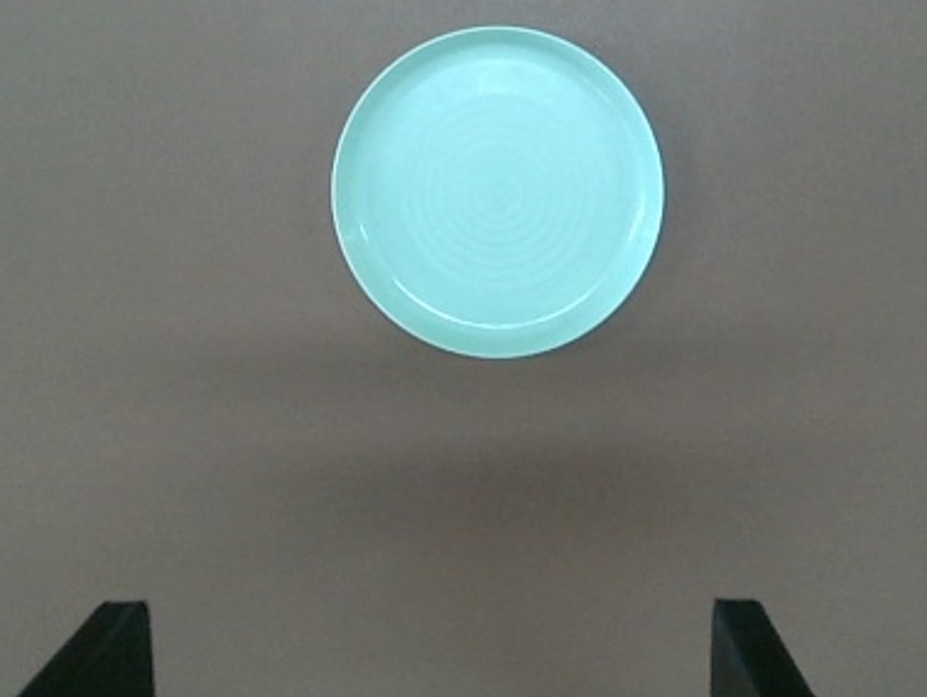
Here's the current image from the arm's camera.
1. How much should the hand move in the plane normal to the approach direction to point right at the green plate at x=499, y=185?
0.5 inches right, 2.9 inches up
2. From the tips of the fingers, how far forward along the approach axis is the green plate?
15.2 inches
